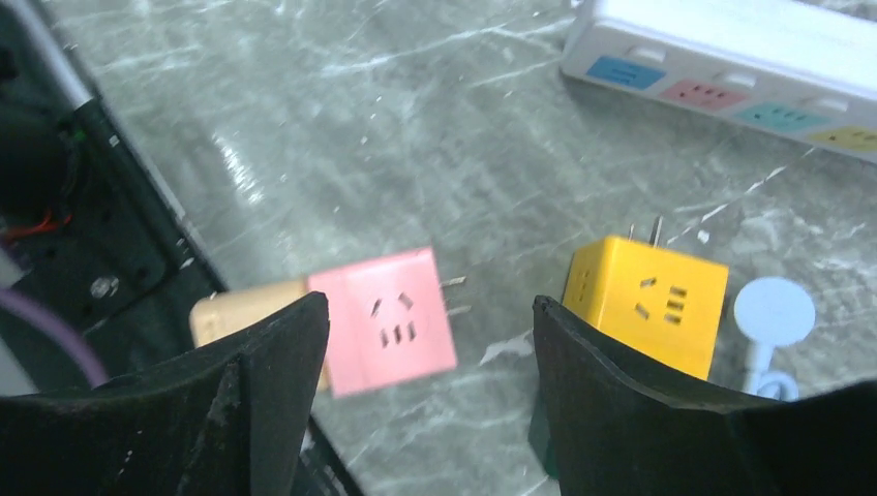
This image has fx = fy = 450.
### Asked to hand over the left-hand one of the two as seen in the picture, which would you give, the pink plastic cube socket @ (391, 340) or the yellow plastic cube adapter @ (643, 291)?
The pink plastic cube socket

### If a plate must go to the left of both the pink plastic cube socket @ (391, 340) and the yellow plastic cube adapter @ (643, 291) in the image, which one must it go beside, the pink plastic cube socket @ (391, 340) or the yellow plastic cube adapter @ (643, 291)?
The pink plastic cube socket

